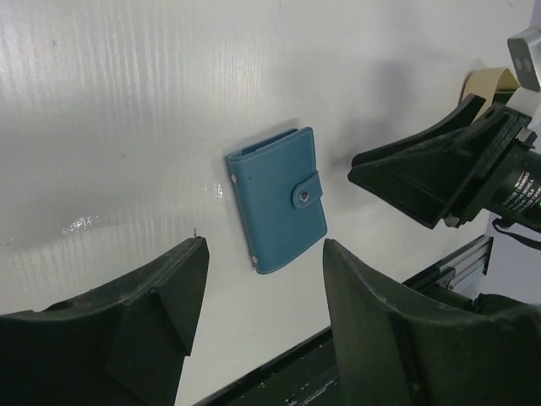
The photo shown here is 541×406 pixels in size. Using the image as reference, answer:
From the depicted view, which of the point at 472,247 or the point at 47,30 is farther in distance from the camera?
the point at 472,247

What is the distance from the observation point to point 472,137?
0.233m

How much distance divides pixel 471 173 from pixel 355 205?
138 mm

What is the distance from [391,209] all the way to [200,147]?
280 mm

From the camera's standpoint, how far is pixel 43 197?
0.174 meters

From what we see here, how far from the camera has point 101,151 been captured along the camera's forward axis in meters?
0.187

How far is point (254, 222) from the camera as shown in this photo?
255mm

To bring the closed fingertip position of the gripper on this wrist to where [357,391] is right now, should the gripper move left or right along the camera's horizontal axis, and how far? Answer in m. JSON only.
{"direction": "right", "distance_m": 0.027}

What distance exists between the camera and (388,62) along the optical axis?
0.341 m

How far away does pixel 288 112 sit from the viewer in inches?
10.63

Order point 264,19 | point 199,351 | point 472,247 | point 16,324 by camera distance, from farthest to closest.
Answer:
point 472,247 > point 199,351 > point 264,19 > point 16,324

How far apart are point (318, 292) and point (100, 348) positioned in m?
0.312

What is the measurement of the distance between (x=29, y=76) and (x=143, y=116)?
56 mm

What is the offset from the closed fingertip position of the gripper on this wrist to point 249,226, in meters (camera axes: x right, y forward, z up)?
(-0.013, 0.107, 0.000)

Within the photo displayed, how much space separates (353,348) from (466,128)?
0.719ft

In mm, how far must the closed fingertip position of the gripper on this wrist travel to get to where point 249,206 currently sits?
102

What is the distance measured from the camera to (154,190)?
0.694 feet

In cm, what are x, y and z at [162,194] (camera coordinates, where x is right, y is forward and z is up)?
(-7.1, 21.6, 0.6)

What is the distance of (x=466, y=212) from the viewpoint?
0.831 feet

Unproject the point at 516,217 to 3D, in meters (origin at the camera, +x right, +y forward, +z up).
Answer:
(0.188, 0.253, -0.010)

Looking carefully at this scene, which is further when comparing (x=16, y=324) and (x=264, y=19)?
(x=264, y=19)

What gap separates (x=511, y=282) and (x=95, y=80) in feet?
2.931

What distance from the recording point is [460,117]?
283mm

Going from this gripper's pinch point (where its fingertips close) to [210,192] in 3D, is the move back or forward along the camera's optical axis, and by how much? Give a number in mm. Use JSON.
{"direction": "forward", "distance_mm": 90}

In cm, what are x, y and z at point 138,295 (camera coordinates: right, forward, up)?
(-3.3, 8.1, -2.2)

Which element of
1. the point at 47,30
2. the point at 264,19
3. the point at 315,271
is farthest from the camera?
the point at 315,271
